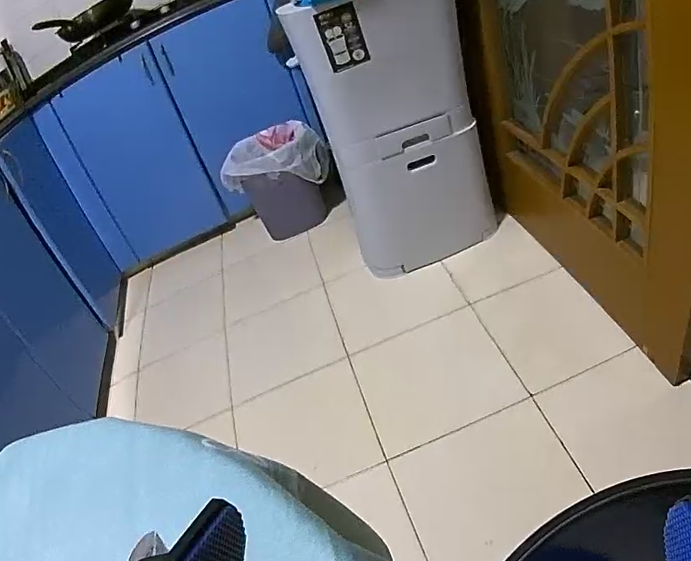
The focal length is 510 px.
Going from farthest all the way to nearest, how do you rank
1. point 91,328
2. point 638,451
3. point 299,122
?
point 299,122
point 91,328
point 638,451

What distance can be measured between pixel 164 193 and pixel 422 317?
1036 mm

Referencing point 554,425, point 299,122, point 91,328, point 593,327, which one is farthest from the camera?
point 299,122

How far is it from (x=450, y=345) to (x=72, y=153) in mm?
1364

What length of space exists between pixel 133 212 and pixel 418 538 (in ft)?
4.700

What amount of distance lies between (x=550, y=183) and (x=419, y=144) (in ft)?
0.988

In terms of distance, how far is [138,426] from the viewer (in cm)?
29.8

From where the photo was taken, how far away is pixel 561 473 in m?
0.753

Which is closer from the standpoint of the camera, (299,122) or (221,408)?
(221,408)

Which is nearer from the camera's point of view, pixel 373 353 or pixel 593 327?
pixel 593 327

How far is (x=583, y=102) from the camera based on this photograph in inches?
31.12

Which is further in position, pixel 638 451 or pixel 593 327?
pixel 593 327

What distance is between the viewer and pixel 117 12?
5.000ft

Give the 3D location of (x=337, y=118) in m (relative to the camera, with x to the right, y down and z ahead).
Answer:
(-0.027, -0.347, 1.072)

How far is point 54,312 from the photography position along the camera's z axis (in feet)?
4.095

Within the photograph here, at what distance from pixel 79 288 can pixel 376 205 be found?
0.931m

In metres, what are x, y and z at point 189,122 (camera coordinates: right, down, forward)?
(-0.516, -0.514, 1.564)

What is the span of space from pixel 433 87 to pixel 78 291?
1142 millimetres

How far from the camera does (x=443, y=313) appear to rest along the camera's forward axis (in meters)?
1.141

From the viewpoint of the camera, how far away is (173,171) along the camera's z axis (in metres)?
1.644

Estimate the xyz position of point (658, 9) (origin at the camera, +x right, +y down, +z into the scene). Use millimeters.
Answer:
(363, -365, 497)

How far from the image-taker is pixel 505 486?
77.5 centimetres

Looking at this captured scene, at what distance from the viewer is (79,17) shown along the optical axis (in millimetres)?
1427
